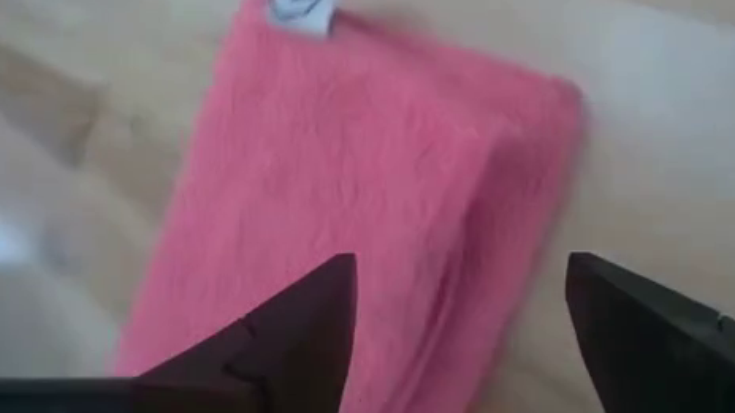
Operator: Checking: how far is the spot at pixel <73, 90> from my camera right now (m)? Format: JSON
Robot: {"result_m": 0.240}
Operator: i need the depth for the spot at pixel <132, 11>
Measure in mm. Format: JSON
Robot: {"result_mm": 221}
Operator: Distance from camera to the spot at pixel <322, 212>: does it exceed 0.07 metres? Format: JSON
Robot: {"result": true}
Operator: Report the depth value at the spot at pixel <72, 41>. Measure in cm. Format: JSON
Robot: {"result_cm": 24.2}
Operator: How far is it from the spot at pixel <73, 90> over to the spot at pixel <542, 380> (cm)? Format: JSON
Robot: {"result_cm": 22.9}
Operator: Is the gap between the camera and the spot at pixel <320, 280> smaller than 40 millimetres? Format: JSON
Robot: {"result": false}
